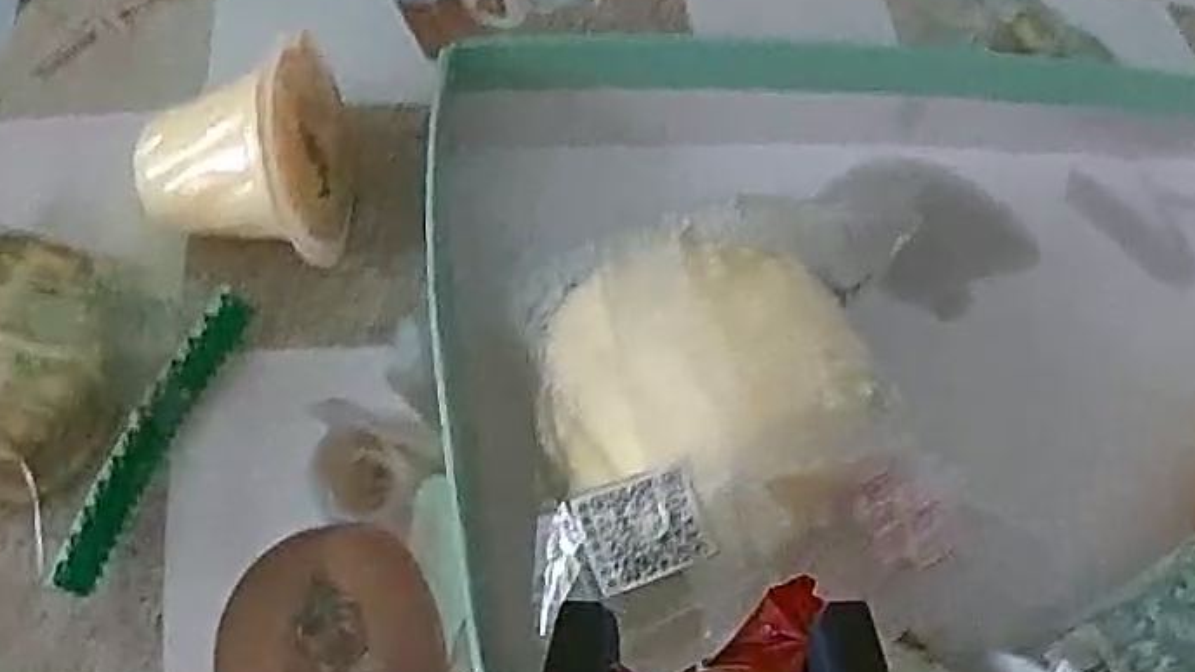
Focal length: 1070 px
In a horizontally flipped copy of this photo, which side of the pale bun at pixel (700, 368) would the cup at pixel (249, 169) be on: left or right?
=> right
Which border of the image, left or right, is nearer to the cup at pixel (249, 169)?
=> left
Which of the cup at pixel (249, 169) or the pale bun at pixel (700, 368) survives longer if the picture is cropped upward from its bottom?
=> the cup
